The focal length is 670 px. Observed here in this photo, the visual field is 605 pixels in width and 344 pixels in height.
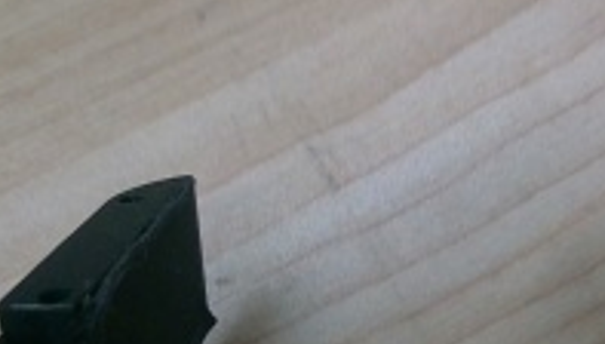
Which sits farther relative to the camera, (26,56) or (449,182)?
(26,56)

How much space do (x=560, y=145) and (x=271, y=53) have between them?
0.198ft

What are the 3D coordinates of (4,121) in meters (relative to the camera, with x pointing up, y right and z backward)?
(0.009, -0.058, -0.143)

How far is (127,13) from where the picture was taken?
0.151 metres

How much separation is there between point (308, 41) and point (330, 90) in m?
0.013

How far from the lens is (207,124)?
13.6 centimetres

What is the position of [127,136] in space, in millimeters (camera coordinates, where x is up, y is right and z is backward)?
(6, -34, -137)

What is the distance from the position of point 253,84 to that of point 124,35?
0.101ft

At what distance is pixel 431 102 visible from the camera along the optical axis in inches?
5.13

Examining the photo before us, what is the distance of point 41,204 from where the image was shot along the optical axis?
133 millimetres

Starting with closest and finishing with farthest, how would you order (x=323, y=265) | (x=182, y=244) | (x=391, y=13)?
(x=182, y=244), (x=323, y=265), (x=391, y=13)

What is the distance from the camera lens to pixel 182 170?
0.132 metres

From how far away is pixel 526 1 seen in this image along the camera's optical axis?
0.138 m

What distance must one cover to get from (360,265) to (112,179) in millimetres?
51

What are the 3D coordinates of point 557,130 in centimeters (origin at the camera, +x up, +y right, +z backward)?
(0.8, 4.8, -12.3)

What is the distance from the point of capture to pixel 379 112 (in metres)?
0.131

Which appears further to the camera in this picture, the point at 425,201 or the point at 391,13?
the point at 391,13

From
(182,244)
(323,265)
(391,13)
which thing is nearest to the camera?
(182,244)

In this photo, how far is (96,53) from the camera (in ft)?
0.483

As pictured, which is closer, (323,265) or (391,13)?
(323,265)

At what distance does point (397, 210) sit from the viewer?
0.121 m

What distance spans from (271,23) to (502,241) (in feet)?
0.218

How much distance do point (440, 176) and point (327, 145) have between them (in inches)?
0.89
